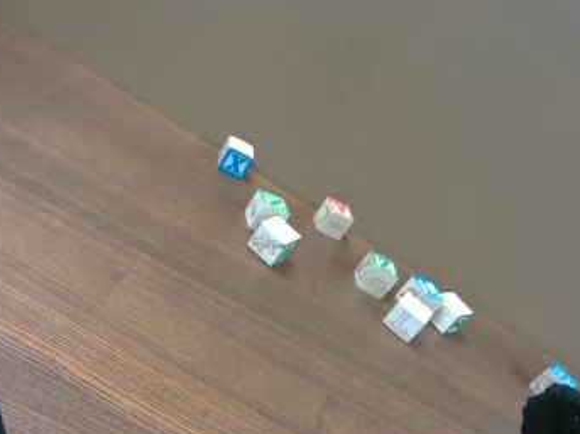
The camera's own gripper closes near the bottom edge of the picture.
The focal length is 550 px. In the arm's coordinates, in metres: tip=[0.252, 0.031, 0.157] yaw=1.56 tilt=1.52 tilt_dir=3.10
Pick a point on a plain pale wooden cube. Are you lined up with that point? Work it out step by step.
Plain pale wooden cube: pixel (410, 314)
Where the gripper would land if lowered straight down: below the image
Offset right in the image: about 0.234 m
Offset up in the image: about 0.328 m
Image right, in the arm's axes = (cos(yaw), sin(yaw)) = (cos(1.56), sin(1.56)) = (0.011, 1.000)
Image up, in the arm's axes = (-sin(yaw), cos(yaw)) = (-1.000, 0.011)
Move = offset right * image right + offset up * image up = 0.234 * (0.011, 1.000) + 0.328 * (-1.000, 0.011) = (-0.325, 0.238) m
Target = tip + move = (0.252, 0.031) + (-0.325, 0.238) = (-0.073, 0.269) m
Distance to move = sqrt((-0.325)^2 + 0.238^2) = 0.403 m
Lined up (within 0.02 m)? 0.403 >= 0.02, so no
